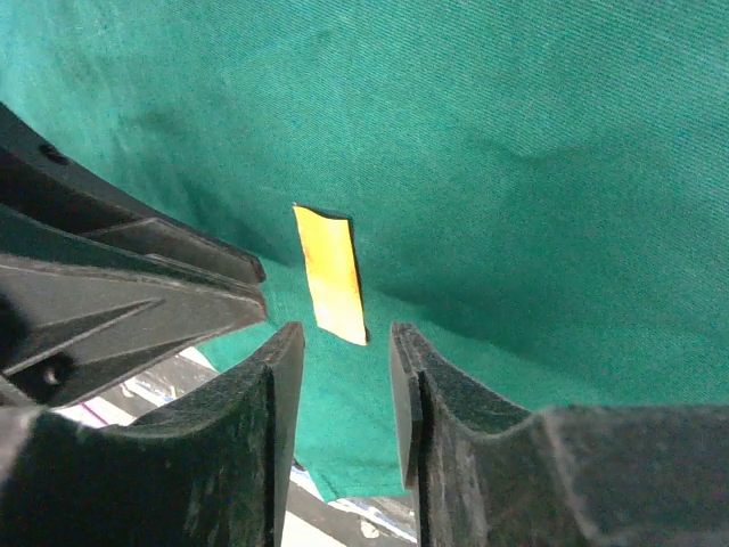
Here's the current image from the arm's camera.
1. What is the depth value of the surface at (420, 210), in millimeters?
135
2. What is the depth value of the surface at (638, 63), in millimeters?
90
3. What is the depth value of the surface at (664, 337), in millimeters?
115
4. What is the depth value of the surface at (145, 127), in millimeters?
184
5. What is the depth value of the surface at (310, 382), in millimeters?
215
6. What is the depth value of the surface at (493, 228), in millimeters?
125
